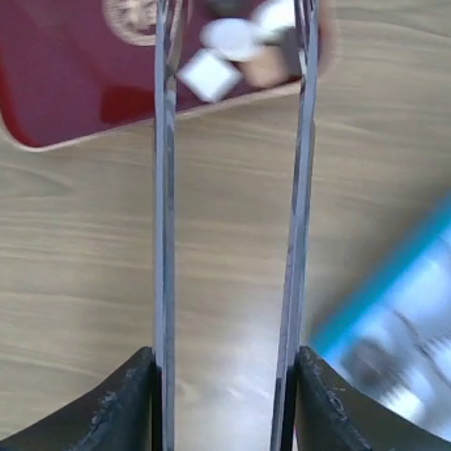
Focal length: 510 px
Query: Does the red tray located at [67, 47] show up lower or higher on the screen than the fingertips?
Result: higher
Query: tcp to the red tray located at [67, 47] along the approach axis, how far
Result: 0.292 meters
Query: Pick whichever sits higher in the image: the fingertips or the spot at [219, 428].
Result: the fingertips
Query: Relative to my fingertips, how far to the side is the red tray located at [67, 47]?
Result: left by 0.115 meters
